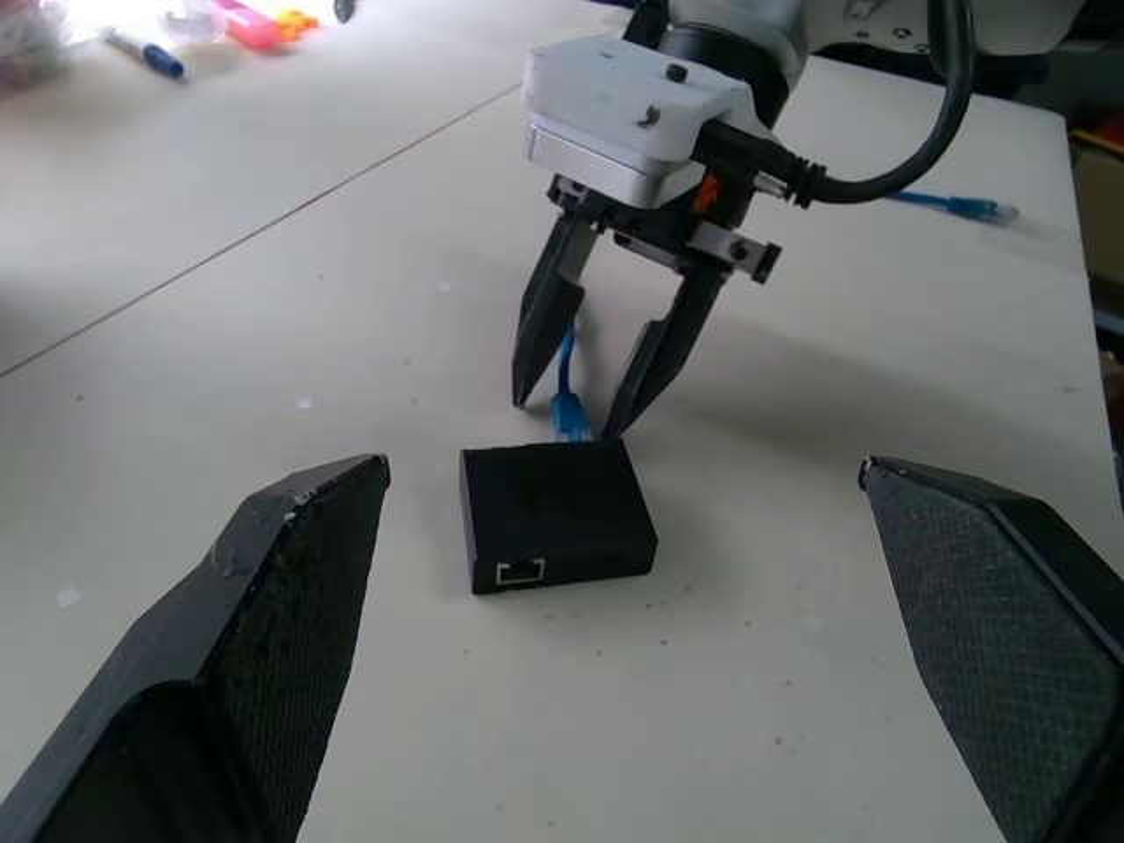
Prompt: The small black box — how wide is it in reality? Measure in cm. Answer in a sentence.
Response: The small black box measures 5.5 cm across.

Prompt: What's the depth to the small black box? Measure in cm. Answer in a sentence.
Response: The small black box has a depth from the camera of 20.9 cm.

